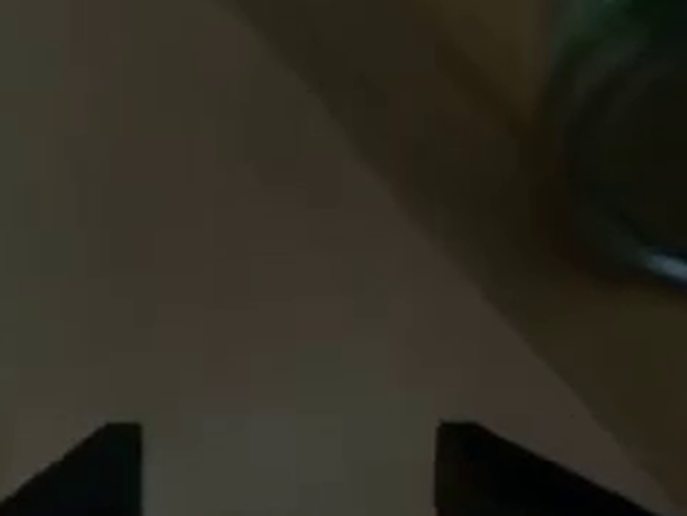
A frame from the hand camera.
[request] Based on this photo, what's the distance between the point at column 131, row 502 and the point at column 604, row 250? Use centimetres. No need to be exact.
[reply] 9
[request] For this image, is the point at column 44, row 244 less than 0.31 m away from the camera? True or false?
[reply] true
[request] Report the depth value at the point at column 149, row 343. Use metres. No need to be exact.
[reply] 0.15
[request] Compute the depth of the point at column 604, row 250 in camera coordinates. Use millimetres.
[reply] 150
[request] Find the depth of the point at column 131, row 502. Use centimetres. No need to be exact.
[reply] 9
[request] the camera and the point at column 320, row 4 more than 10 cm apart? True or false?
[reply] true
